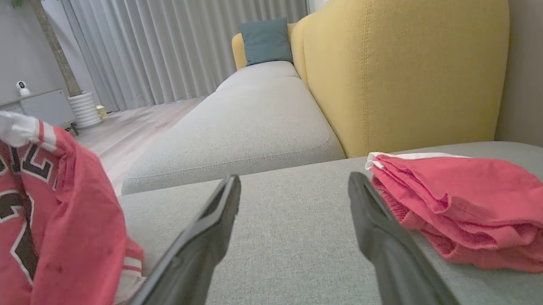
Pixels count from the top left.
Input: depth check: the garment at pixel [50, 226] beyond pixel [126, 124]?
Options: No | Yes
Output: No
Input: Find the depth of the yellow backrest at pixel [405, 53].
Options: 9cm | 16cm | 27cm | 47cm
Output: 47cm
Input: Depth reading at the folded red cloth at pixel [481, 210]?
Options: 20cm | 31cm
Output: 20cm
Input: From where the camera sits, does pixel [11, 81] lie nearer than pixel [340, 254]?
Options: Yes | No
Output: No
Input: Which one is more distant from the lens: pixel [251, 49] or pixel [371, 144]?
Options: pixel [251, 49] | pixel [371, 144]
Output: pixel [251, 49]
Input: Pixel [90, 25] is how far from the camera?
Options: 351cm | 220cm
Output: 351cm
